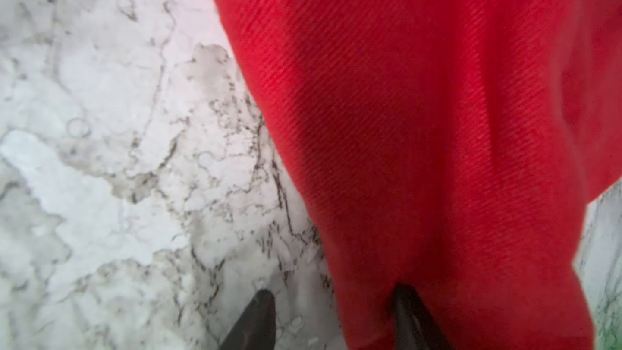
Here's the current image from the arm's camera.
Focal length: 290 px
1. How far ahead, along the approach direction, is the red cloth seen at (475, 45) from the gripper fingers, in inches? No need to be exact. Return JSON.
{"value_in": 1}
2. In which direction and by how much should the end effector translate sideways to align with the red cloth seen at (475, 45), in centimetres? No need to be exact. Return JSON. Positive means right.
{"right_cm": 4}
